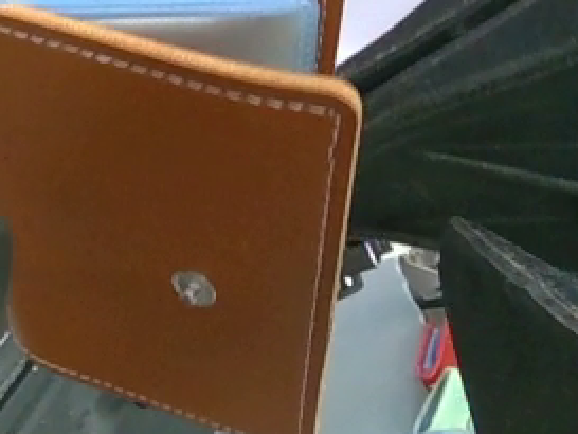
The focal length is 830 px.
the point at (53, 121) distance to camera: 5 in
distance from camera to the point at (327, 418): 26 in
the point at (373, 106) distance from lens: 6 in
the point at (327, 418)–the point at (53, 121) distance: 21 in
